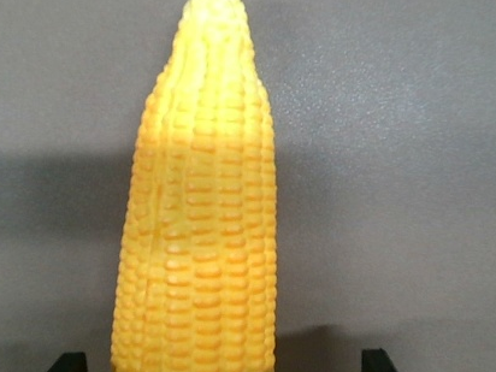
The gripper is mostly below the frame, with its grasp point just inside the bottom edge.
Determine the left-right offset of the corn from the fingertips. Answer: Left 0.006 meters.
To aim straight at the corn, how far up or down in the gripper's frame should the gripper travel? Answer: Up 0.046 meters.
